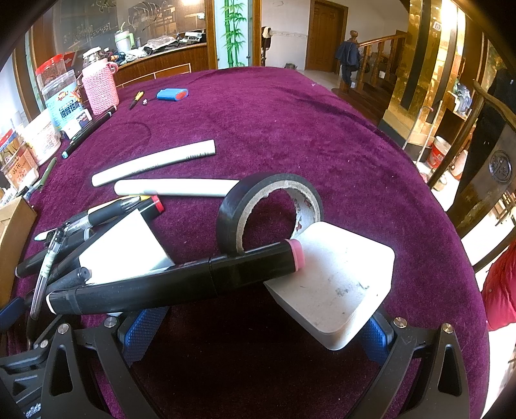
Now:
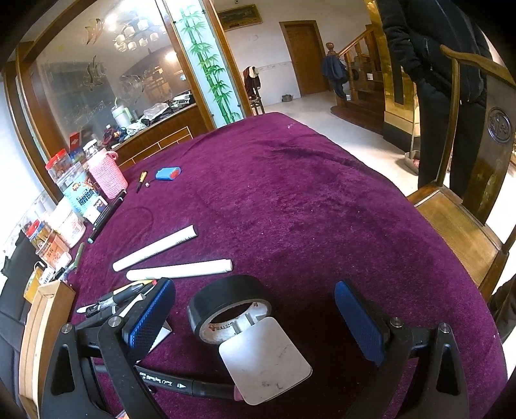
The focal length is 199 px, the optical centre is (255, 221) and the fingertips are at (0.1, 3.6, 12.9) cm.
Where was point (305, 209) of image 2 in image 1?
[341, 157]
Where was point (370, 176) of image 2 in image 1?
[397, 152]
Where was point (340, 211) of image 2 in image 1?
[375, 171]
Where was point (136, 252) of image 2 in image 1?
[126, 165]
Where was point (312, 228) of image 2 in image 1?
[351, 177]
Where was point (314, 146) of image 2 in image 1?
[343, 107]
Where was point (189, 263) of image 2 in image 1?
[207, 179]
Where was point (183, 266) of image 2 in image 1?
[198, 181]
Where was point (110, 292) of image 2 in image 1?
[82, 211]
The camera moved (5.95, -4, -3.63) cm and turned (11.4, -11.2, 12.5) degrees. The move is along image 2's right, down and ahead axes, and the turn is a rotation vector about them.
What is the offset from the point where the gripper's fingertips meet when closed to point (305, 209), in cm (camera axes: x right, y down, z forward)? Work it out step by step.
Match in image 1: (341, 157)
Lens distortion: too large to triangulate
Depth ≈ 22.0 cm
Right of the camera ≈ 5.7 cm
Down from the camera ≈ -1.5 cm
Offset = (right, down, depth) − fingertips = (5.7, -1.5, 22.0) − (0.1, 3.6, 12.9) = (5.6, -5.1, 9.1) cm
Between the fingers? no
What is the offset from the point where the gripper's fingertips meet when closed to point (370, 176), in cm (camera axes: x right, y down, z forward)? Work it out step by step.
Match in image 1: (397, 152)
Lens distortion: too large to triangulate
Depth ≈ 21.7 cm
Right of the camera ≈ 14.7 cm
Down from the camera ≈ -5.7 cm
Offset = (right, down, depth) − fingertips = (14.7, -5.7, 21.7) − (0.1, 3.6, 12.9) = (14.6, -9.3, 8.8) cm
Between the fingers? no
